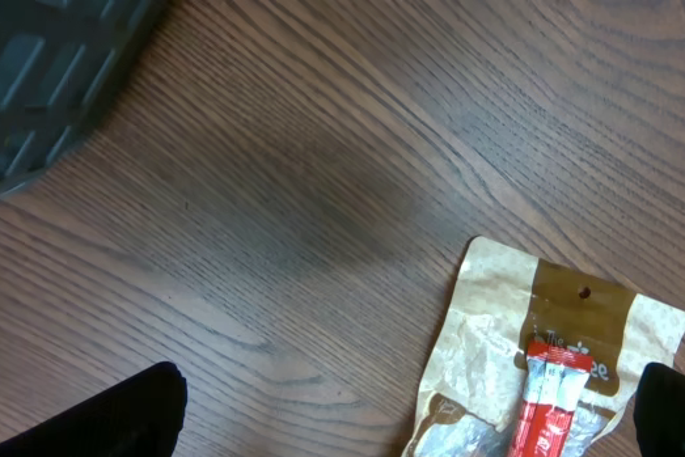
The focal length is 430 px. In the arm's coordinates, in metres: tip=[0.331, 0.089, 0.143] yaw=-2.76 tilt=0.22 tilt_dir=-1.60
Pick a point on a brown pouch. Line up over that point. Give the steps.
Brown pouch: pixel (523, 299)
Spot straight below the gripper: (378, 230)
Offset right in the picture ≈ 0.084 m
Offset up in the picture ≈ -0.040 m
Picture right, in the arm's axes = (cos(yaw), sin(yaw)) = (cos(-2.76), sin(-2.76)) = (-0.928, -0.372)
Picture up, in the arm's axes = (-sin(yaw), cos(yaw)) = (0.372, -0.928)
Move = offset right × picture right + offset up × picture up = 0.084 × (-0.928, -0.372) + (-0.040) × (0.372, -0.928) = (-0.093, 0.006) m
New position = tip + move = (0.331, 0.089) + (-0.093, 0.006) = (0.238, 0.095) m
Distance to move = √((-0.093)² + 0.006²) = 0.093 m
Lined up before moving (within 0.02 m)? 0.093 ≥ 0.02, so no
